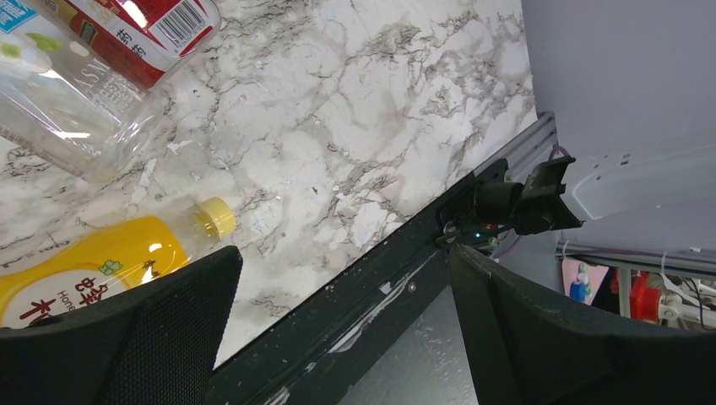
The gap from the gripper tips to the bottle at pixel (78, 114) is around 15.2 centimeters.
